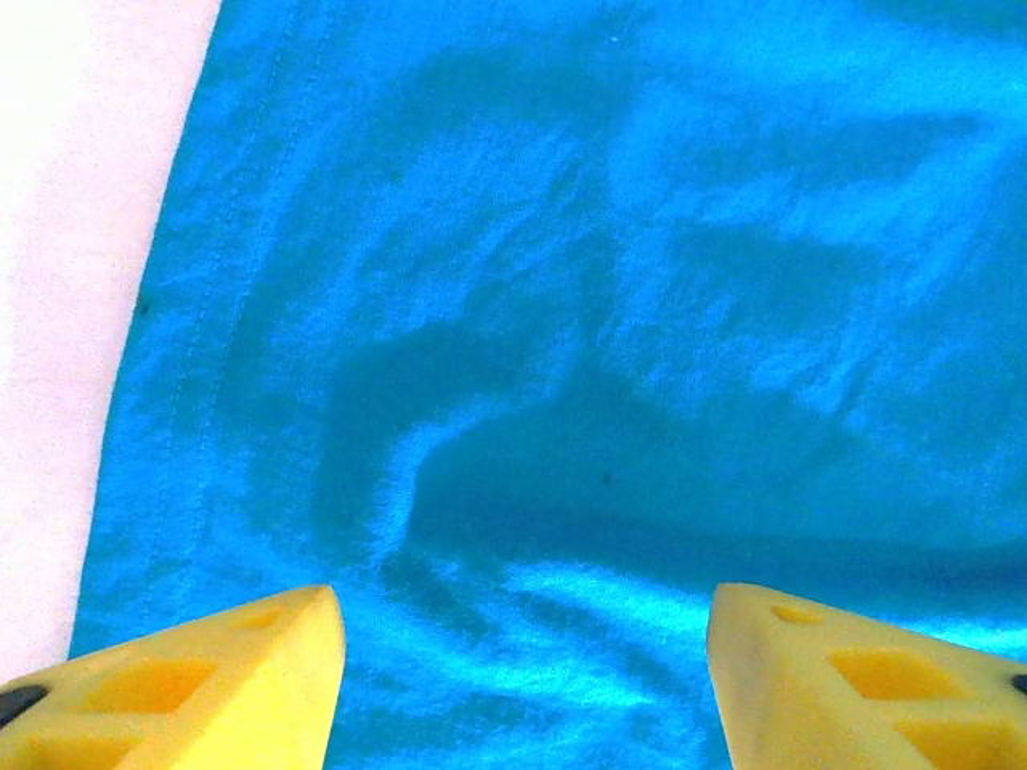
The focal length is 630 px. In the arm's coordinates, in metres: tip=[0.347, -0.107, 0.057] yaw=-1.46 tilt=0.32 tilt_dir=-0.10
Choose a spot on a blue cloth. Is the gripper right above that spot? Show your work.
Blue cloth: pixel (565, 316)
Going straight down, the gripper lands at: (512, 535)
Gap right in the image: about 0.011 m
Gap up in the image: about 0.043 m
Image right, in the arm's axes = (cos(yaw), sin(yaw)) = (cos(-1.46), sin(-1.46)) = (0.111, -0.994)
Image up, in the arm's axes = (-sin(yaw), cos(yaw)) = (0.994, 0.111)
Move = gap right * image right + gap up * image up = 0.011 * (0.111, -0.994) + 0.043 * (0.994, 0.111) = (0.044, -0.006) m
New position = tip + move = (0.347, -0.107) + (0.044, -0.006) = (0.391, -0.113) m
Distance to move = sqrt(0.044^2 + (-0.006)^2) = 0.044 m
Lined up (within 0.02 m)? 0.044 >= 0.02, so no
